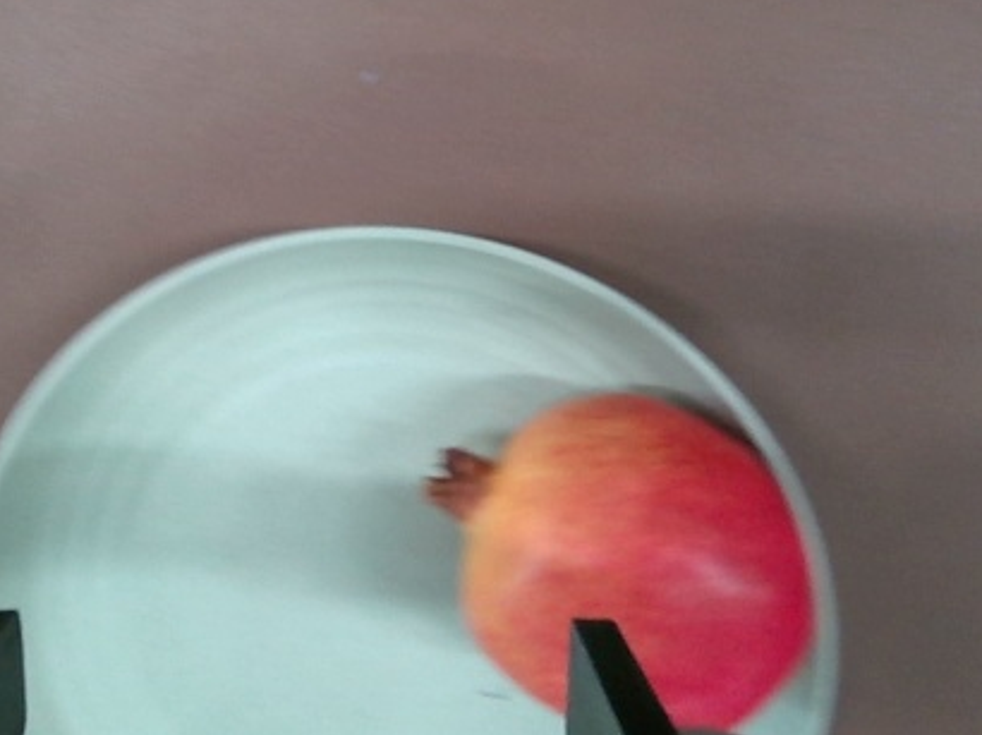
Looking through the wrist camera, on which side of the gripper would you find the fruit at [623, 508]: left or right?
(A) right
(B) left
Answer:
(A) right
To push the plate at [267, 690] off the farther of the photo's left and right edges, which side of it do I poke, left or right?
(A) right
(B) left
Answer:
(B) left
